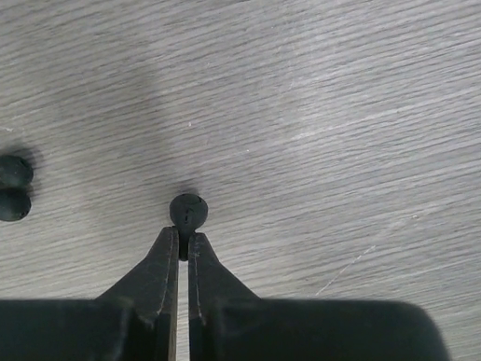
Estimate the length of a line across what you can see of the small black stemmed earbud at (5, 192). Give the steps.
True size ≈ 2.5 cm
Opposite edges: (5, 156), (5, 220)
Size in pixels = 220 − 156 = 64 px
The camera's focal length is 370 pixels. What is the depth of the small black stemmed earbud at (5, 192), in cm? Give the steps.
Depth = focal length × true size / size in pixels = 370 × 2.5 / 64 = 14.5 cm
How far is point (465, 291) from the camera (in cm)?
18.7
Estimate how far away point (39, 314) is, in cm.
3.3
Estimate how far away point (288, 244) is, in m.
0.170
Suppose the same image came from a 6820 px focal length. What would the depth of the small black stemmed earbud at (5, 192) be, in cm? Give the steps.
Depth = focal length × true size / size in pixels = 6820 × 2.5 / 64 = 266.4 cm
